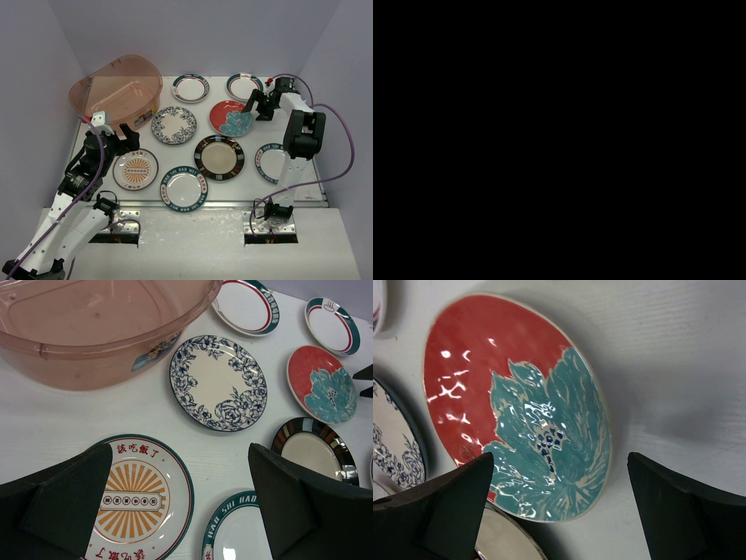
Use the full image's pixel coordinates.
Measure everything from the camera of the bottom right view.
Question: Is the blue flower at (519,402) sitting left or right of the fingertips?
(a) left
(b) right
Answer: a

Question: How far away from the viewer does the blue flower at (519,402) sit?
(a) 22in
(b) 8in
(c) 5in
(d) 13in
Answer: b

